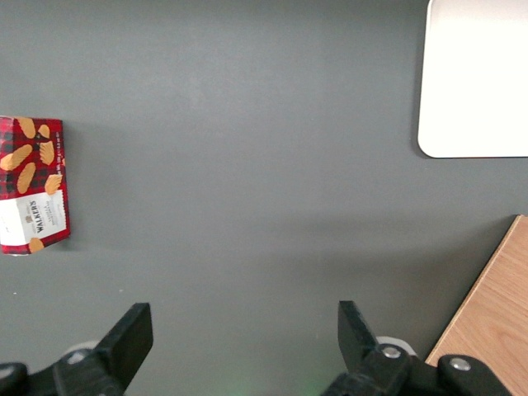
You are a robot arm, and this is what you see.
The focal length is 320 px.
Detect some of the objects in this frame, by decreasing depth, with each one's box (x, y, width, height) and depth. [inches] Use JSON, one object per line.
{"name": "white rectangular tray", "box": [418, 0, 110, 158], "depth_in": 20.6}
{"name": "red shortbread cookie box", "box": [0, 116, 70, 139], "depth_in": 20.1}
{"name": "wooden board", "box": [427, 215, 101, 180], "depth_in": 19.4}

